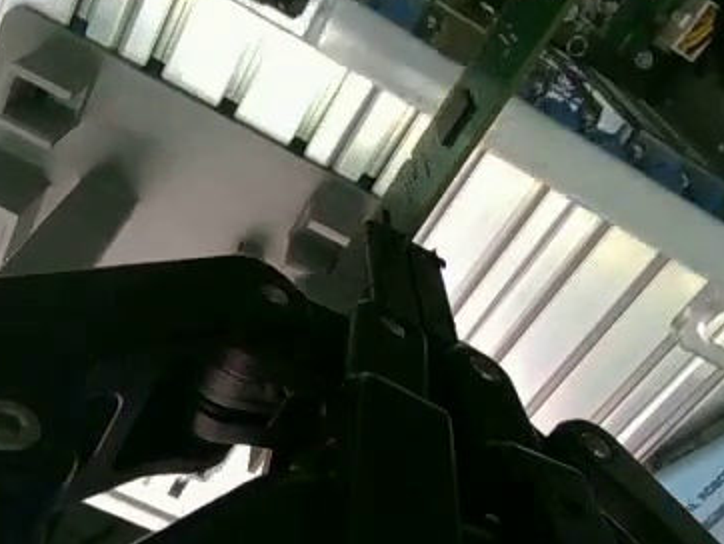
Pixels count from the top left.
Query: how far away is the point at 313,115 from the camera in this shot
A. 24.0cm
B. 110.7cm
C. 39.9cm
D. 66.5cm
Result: C. 39.9cm
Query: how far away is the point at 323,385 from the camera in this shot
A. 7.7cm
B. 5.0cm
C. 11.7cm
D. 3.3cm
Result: C. 11.7cm
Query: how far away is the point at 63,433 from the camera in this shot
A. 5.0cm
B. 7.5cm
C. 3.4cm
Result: B. 7.5cm
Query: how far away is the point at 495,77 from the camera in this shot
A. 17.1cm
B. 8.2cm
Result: A. 17.1cm
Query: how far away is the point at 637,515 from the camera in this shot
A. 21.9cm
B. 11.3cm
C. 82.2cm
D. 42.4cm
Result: B. 11.3cm
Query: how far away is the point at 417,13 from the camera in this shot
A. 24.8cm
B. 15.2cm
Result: A. 24.8cm
